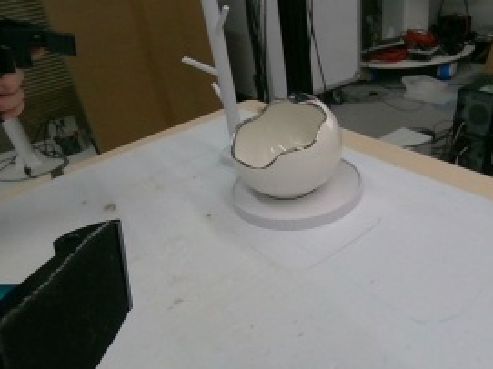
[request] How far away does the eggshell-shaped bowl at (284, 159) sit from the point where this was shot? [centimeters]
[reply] About 41.8 centimeters.
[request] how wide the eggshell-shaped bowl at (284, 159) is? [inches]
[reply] About 5.3 inches.
